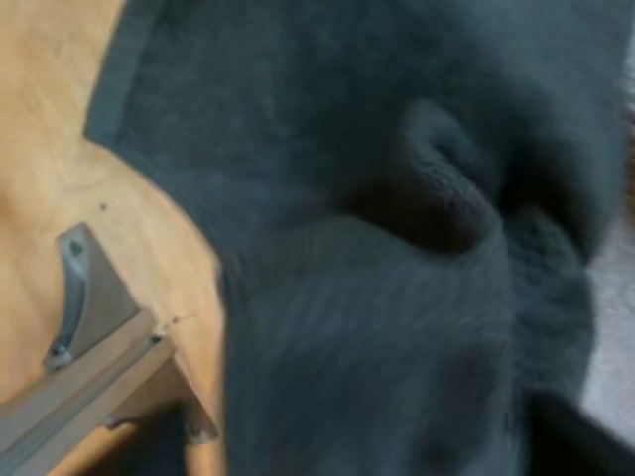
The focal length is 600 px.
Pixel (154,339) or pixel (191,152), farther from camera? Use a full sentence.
Ranking pixel (154,339) and pixel (191,152) by depth, the farther comes out as pixel (154,339).
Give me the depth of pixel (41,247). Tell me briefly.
The scene depth at pixel (41,247) is 35.2 centimeters.
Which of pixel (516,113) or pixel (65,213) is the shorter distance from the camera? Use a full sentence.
In this photo, of pixel (516,113) and pixel (65,213), the one closer to the camera is pixel (516,113).
